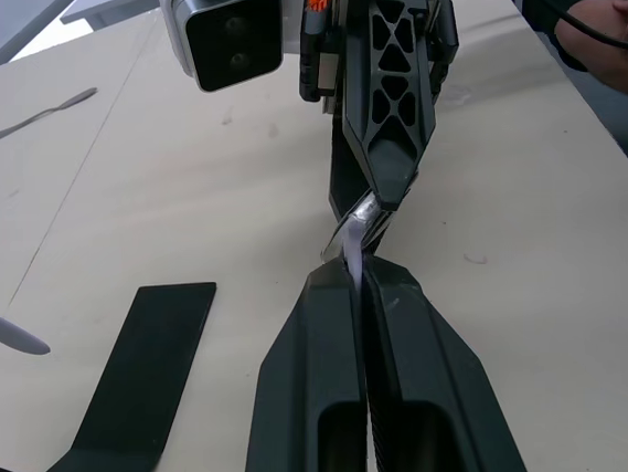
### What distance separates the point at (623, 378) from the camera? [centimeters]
15.9 cm.

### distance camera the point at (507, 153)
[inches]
9.7 in.

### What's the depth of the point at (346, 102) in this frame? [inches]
5.6 in.

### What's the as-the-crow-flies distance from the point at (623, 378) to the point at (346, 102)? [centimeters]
14.5 cm.

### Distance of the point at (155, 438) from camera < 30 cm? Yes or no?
Yes.

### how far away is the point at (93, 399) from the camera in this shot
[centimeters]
22.5 cm.

